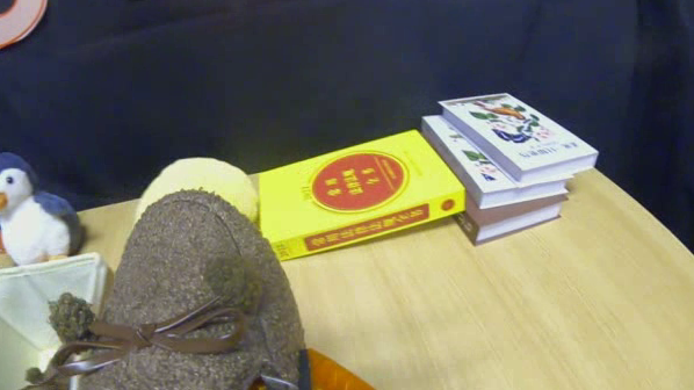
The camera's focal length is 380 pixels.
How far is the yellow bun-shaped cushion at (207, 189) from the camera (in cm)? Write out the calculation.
True size ≈ 14.1 cm
Endpoints: (147, 187), (256, 191)
Size in pixels = sqrt((256 - 147)^2 + (191 - 187)^2) = 109 px
Depth = focal length * true size / size in pixels = 380 * 14.1 / 109 = 49.2 cm
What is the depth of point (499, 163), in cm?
47.2
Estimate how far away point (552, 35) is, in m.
0.606
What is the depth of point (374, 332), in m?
0.370
